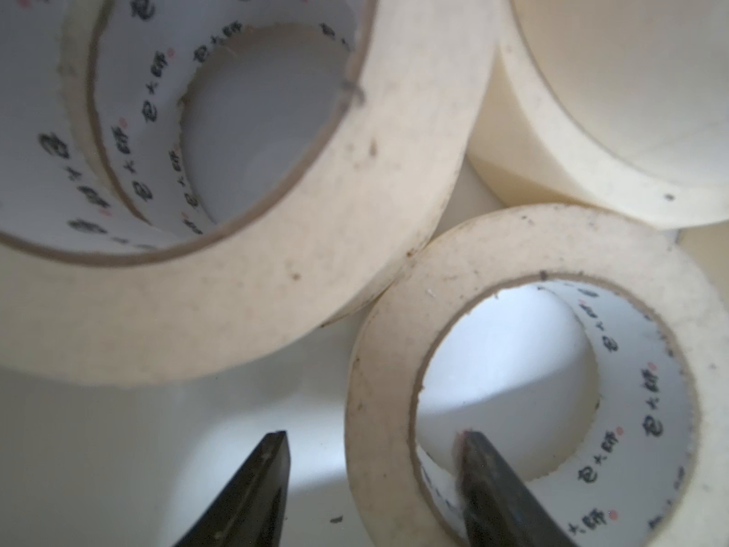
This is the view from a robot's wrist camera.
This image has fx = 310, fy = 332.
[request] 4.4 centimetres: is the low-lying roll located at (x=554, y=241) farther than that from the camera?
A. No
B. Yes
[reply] B
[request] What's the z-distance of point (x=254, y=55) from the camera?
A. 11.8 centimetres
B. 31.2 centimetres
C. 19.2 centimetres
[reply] A
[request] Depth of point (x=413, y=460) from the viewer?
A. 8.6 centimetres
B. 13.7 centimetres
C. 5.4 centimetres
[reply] A
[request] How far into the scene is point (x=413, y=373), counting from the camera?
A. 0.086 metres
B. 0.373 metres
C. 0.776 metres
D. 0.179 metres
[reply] A
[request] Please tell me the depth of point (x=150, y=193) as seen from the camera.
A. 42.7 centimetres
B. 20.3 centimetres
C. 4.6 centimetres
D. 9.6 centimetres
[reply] D
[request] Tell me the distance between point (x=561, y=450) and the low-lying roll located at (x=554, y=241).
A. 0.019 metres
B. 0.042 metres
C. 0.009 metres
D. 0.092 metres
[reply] D
